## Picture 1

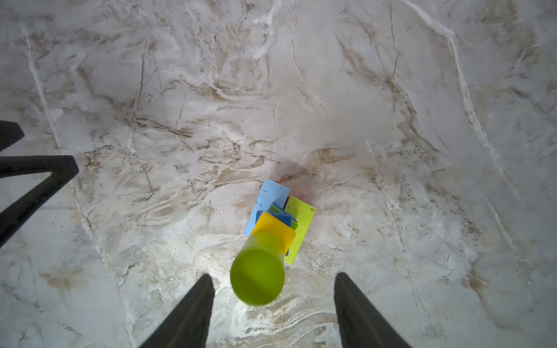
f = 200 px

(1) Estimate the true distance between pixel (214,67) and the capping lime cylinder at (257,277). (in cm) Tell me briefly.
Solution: approx 25.2 centimeters
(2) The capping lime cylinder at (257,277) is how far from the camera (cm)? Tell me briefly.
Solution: Approximately 10.4 centimeters.
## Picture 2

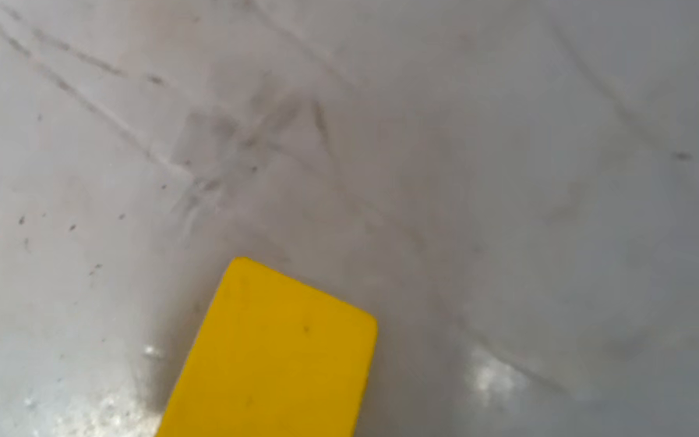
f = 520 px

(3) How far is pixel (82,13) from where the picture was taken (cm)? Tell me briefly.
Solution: 8.8 centimeters, roughly.
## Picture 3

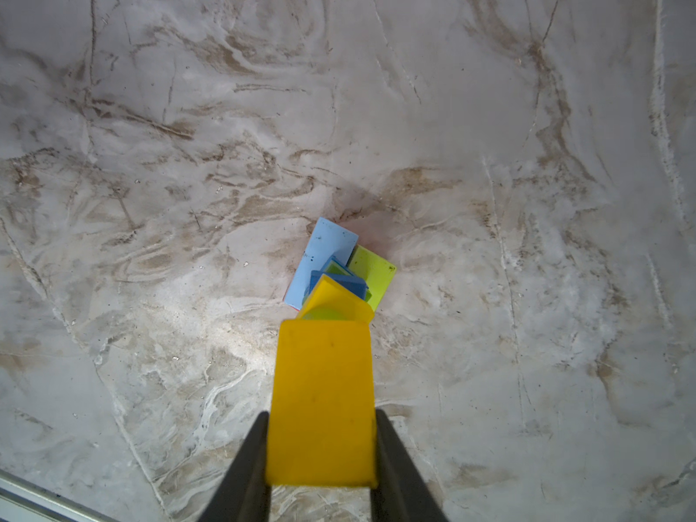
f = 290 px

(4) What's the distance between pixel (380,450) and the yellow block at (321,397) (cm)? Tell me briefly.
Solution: Around 2.0 centimeters.
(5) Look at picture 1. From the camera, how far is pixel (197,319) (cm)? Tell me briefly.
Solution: Close to 7.6 centimeters.
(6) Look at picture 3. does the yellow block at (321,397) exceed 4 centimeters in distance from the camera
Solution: Yes.
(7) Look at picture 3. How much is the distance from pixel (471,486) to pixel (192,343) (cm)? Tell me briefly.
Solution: About 28.4 centimeters.
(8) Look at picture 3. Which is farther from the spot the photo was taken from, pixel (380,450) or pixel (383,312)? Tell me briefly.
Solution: Pixel (383,312).
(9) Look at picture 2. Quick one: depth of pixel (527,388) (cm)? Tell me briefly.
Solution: Its depth is about 10.4 centimeters.
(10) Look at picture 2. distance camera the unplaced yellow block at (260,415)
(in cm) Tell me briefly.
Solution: I'd say 8.6 centimeters.
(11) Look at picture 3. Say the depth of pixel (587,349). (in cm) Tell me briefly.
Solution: About 27.5 centimeters from the camera.
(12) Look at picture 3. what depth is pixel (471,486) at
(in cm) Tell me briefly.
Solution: The depth is 28.7 centimeters.
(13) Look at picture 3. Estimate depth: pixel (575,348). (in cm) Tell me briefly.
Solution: About 27.4 centimeters.
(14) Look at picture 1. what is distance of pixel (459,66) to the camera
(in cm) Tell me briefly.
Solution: It's roughly 25.3 centimeters from the lens.
